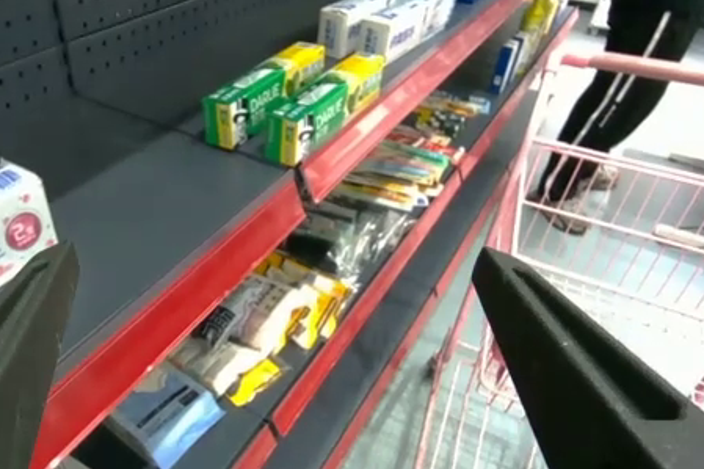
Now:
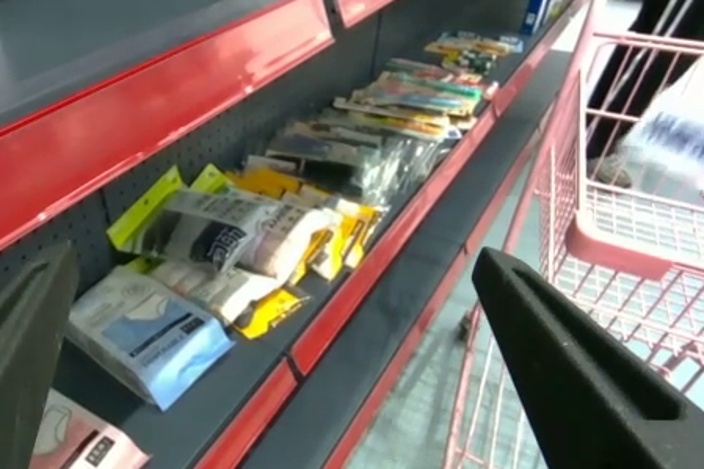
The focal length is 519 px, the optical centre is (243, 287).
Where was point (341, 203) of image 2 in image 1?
[317, 279]
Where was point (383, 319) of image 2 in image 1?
[358, 361]
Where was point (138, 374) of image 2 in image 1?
[144, 442]
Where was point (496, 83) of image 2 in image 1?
[462, 148]
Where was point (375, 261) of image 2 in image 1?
[347, 328]
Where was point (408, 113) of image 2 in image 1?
[382, 182]
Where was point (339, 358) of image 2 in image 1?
[317, 399]
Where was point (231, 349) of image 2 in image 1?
[222, 417]
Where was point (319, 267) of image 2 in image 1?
[297, 338]
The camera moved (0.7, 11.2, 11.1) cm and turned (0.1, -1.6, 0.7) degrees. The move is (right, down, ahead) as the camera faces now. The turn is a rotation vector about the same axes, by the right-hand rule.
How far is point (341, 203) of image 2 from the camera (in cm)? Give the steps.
Same point in image 1: (317, 279)
Lens distortion: small
With the camera's turn undone = (317, 279) rotated by (-0.1, 1.6, -0.7) degrees = (332, 279)
Shift in y = 279 - 203 = 76 px
Pixels from centre = 279 - 287 = -8 px
Depth = (focal length * move down - pixels from centre * move ahead) / shift = (519 * 11.2 - (-8) * 11.1) / 76 = (5812.8 - (-88.8)) / 76 = 5901.6 / 76 = 77.7 cm
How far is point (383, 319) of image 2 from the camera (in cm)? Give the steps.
Same point in image 1: (358, 361)
Lens distortion: small
With the camera's turn undone = (358, 361) rotated by (-0.1, 1.6, -0.7) degrees = (374, 361)
Shift in y = 361 - 319 = 42 px
Pixels from centre = 361 - 287 = 74 px
Depth = (focal length * move down - pixels from centre * move ahead) / shift = (519 * 11.2 - 74 * 11.1) / 42 = (5812.8 - 821.4) / 42 = 4991.4 / 42 = 118.8 cm
